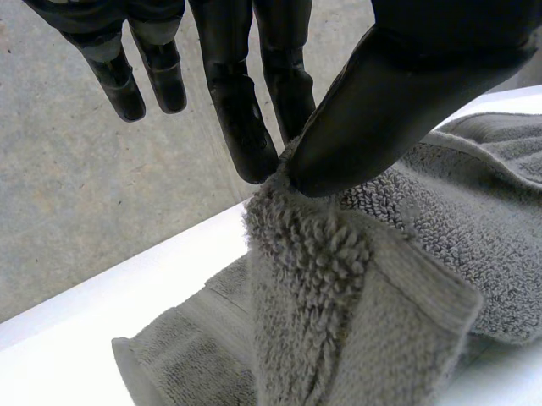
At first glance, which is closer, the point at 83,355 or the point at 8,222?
the point at 83,355

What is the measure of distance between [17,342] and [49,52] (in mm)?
430

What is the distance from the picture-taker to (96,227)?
58.0 centimetres

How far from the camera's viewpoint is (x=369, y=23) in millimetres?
787

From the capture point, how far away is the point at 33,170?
0.53 meters

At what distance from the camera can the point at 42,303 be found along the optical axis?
55.2 cm

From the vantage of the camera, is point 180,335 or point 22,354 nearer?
point 180,335

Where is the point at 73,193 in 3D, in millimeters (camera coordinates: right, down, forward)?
(-335, -21, 557)

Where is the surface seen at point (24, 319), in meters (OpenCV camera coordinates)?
(-0.379, 0.174, 0.505)

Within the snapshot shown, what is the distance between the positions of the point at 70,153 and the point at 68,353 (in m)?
0.34

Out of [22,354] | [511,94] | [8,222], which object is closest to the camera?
[22,354]

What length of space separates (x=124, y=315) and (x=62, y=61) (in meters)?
0.42

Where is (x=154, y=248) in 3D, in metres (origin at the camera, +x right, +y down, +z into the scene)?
(-0.216, 0.078, 0.612)

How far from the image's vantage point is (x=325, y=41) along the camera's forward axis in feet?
2.42

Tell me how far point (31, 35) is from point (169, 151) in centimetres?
26.5

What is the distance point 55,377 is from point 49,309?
0.24 m

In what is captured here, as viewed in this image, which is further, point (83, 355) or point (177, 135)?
point (177, 135)

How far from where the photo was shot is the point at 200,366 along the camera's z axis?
25.1 cm

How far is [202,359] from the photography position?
0.843 feet

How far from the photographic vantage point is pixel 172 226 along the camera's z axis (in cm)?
63.9

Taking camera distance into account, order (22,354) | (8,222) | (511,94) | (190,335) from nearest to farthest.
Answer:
1. (190,335)
2. (22,354)
3. (8,222)
4. (511,94)

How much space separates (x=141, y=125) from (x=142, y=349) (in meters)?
0.43

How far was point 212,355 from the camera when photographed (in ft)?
0.84
